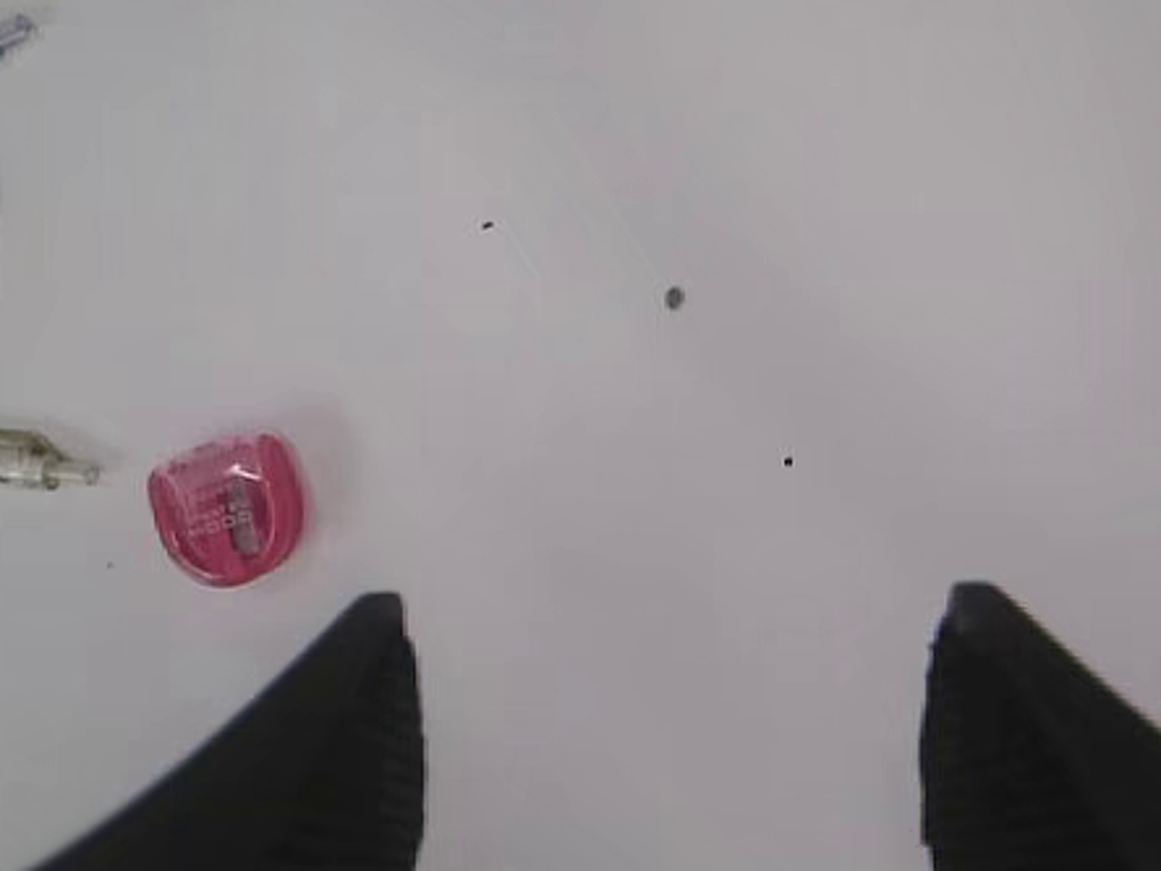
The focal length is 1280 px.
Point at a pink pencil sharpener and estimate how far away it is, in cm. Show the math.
Location: (228, 503)
Edges: (209, 443), (254, 580)
Size in pixels = √((254 − 209)² + (580 − 443)²) = 144 px
Actual size ≈ 4.1 cm
Distance from the camera = focal length × actual size / size in pixels = 1280 × 4.1 / 144 = 36.4 cm
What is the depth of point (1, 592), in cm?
37.6
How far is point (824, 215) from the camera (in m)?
0.38
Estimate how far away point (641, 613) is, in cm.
37.5
